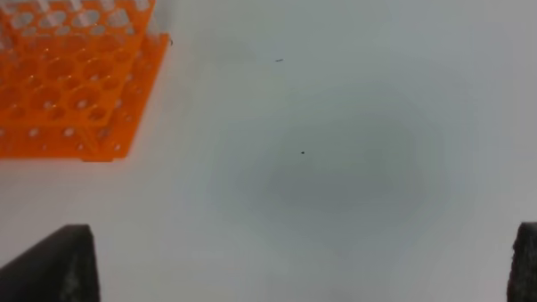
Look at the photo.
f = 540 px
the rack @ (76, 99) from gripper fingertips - 412 mm
